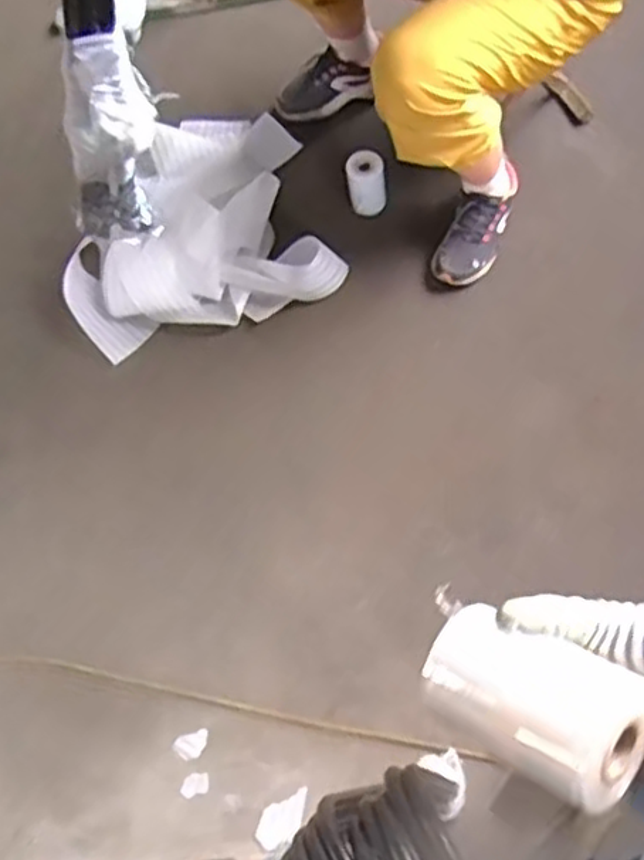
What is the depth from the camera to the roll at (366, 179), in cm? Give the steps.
Edges: (363, 149), (368, 217)
True size parallel to the image plane ≈ 13.2 cm
Apparent size = √((368 - 363)² + (217 - 149)²) = 68 px
Focal length ≈ 830 px
Depth = focal length × true size / apparent size = 830 × 13.2 / 68 = 161.1 cm
